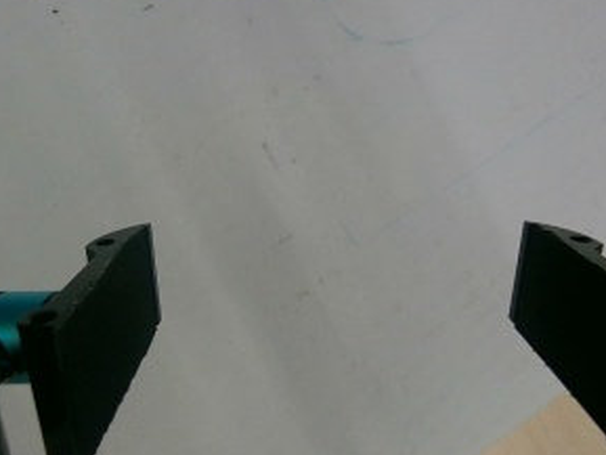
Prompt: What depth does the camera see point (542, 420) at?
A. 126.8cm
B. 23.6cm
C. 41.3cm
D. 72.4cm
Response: B

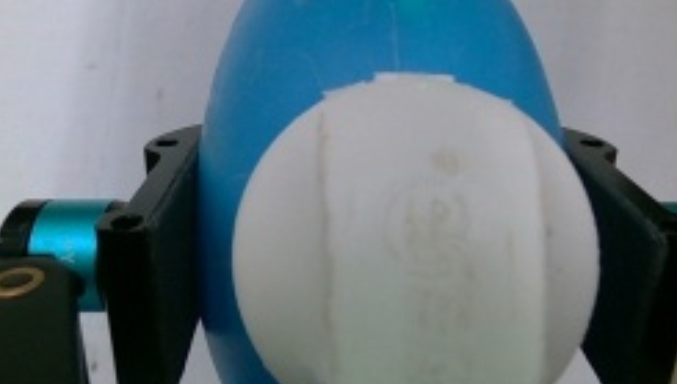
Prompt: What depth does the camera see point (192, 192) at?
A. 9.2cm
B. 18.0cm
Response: A

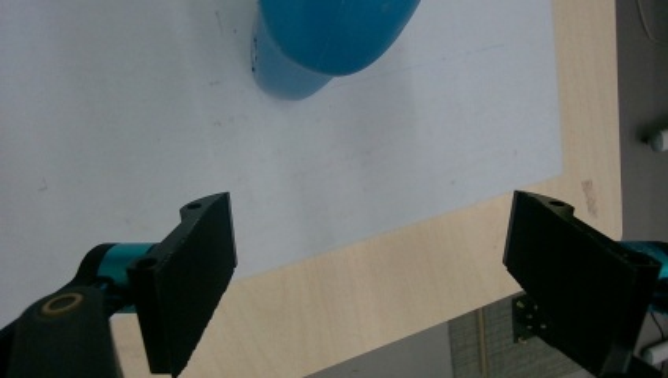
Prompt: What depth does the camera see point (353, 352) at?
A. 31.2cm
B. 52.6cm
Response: A

